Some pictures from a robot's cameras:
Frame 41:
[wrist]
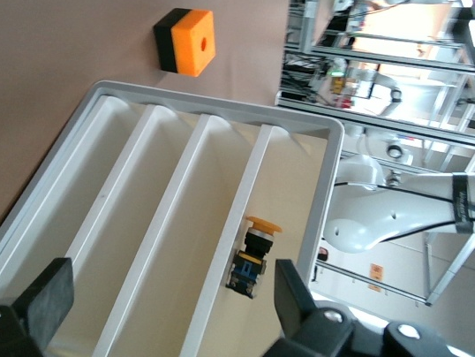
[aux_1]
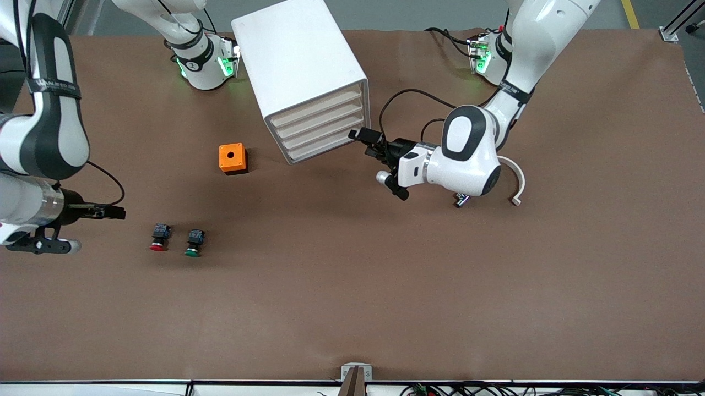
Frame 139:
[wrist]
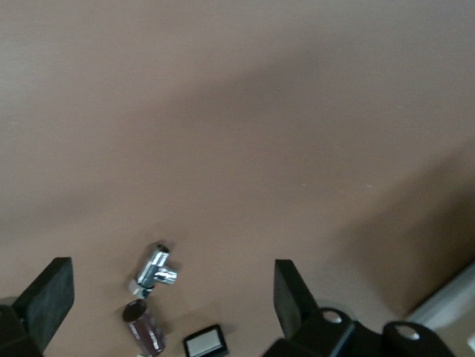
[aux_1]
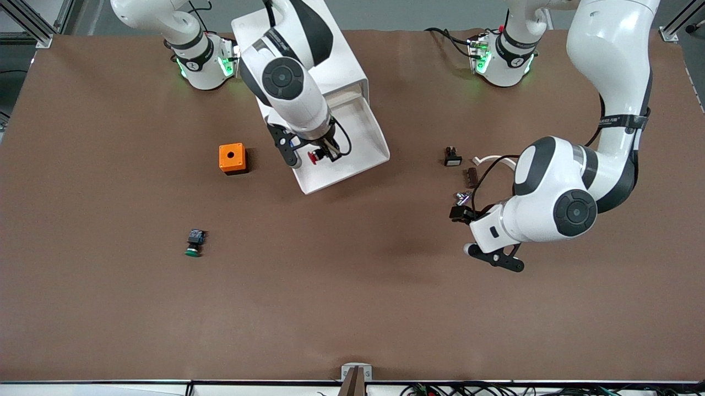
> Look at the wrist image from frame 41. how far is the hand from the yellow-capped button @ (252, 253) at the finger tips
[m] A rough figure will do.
About 0.20 m.
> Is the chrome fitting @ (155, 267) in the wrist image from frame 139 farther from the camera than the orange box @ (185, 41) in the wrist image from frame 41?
No.
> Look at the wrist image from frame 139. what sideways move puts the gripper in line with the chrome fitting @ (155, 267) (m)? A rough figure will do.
0.03 m left.
